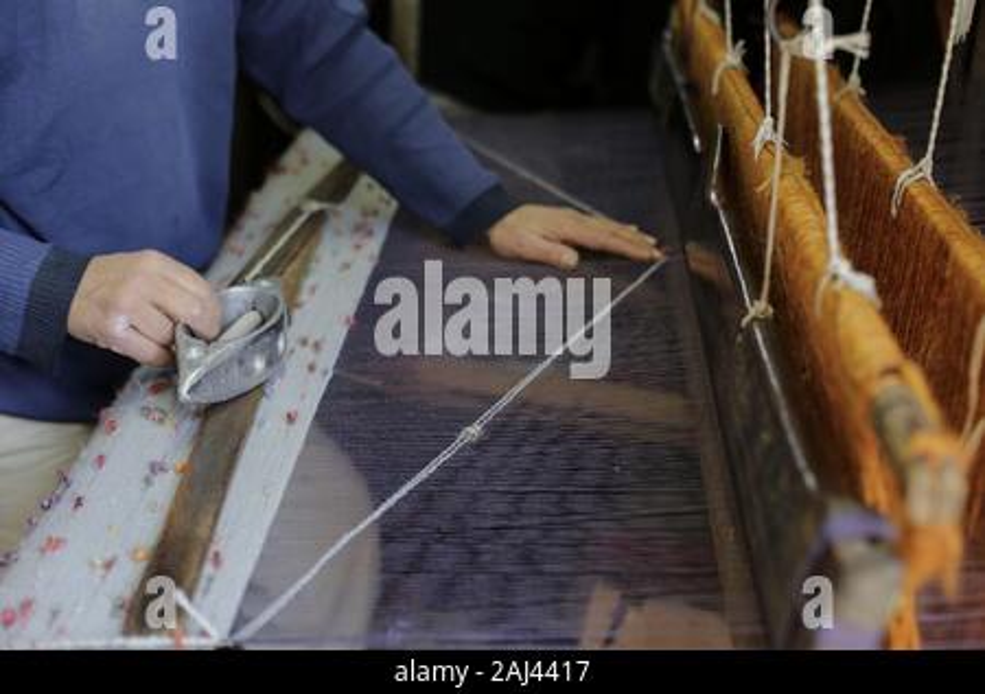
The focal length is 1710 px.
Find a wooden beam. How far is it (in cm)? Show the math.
Location: (230, 419)
Opposite edges: (138, 633), (340, 165)
Span in pixels = √((340 − 138)² + (633 − 165)²) = 510 px
True span ≈ 41.3 cm
Depth = focal length × true span ÷ span in pixels = 1710 × 41.3 ÷ 510 = 138.5 cm
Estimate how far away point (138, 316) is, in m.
1.457
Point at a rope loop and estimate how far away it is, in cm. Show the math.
Location: (911, 178)
Opposite edges: (891, 209), (931, 158)
Span in pixels = √((931 − 891)² + (209 − 158)²) = 65 px
True span ≈ 5.3 cm
Depth = focal length × true span ÷ span in pixels = 1710 × 5.3 ÷ 65 = 139.4 cm
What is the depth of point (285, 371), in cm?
154.8
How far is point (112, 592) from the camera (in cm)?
127.5
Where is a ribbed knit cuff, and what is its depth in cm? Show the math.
Location: (51, 307)
Opposite edges: (33, 364), (64, 250)
Span in pixels = √((64 − 33)² + (364 − 250)²) = 118 px
True span ≈ 10.2 cm
Depth = focal length × true span ÷ span in pixels = 1710 × 10.2 ÷ 118 = 147.8 cm
